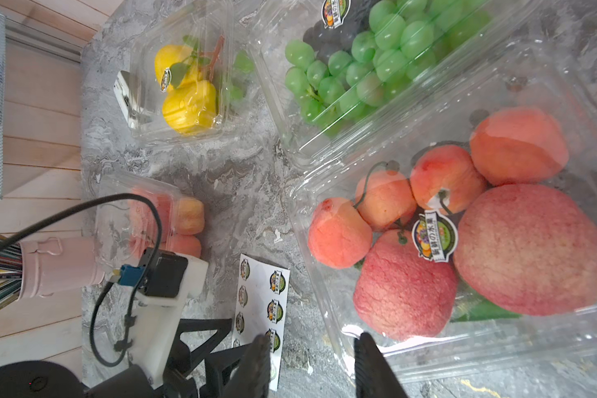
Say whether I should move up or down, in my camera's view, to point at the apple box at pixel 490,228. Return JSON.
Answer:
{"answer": "up"}
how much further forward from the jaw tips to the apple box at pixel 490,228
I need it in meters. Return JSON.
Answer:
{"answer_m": 0.050}
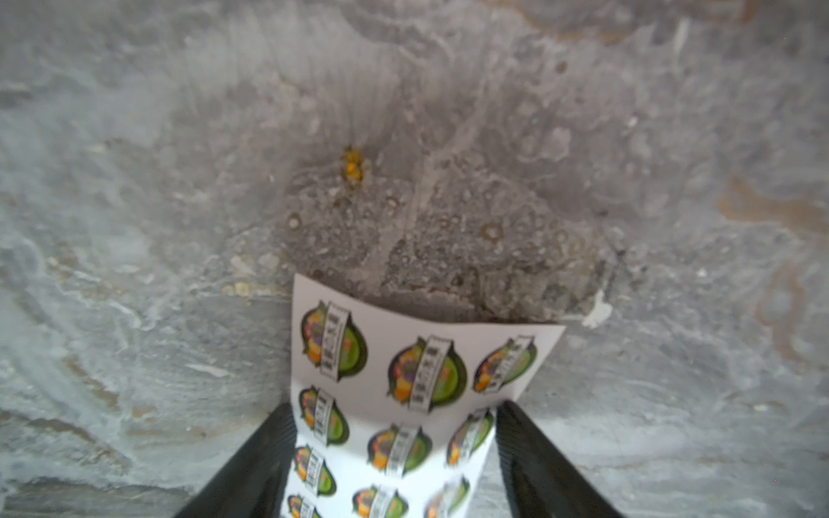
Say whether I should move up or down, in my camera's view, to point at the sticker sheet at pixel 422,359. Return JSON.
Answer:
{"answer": "up"}
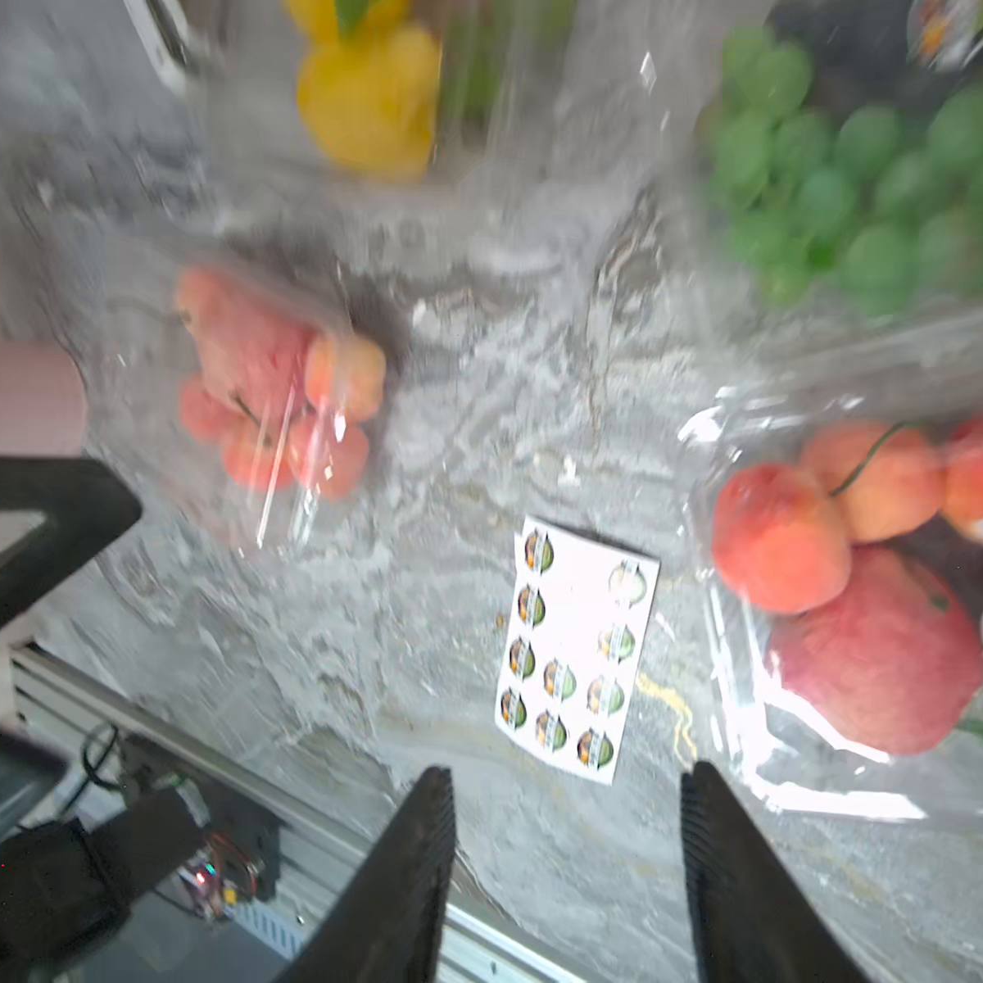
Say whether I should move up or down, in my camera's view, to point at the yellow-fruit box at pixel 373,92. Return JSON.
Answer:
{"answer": "up"}
